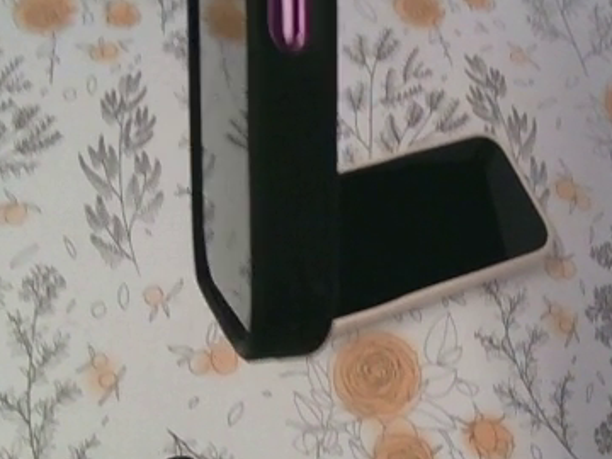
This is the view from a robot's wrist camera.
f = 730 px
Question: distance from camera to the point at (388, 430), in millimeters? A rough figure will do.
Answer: 306 millimetres.

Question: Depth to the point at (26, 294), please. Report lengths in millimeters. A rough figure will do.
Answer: 330 millimetres.

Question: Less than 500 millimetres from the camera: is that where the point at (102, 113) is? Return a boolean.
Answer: True

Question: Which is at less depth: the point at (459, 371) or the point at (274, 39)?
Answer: The point at (274, 39).

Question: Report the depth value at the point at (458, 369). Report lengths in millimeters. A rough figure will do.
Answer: 319 millimetres.

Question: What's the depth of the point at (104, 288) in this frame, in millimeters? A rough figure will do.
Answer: 332 millimetres.

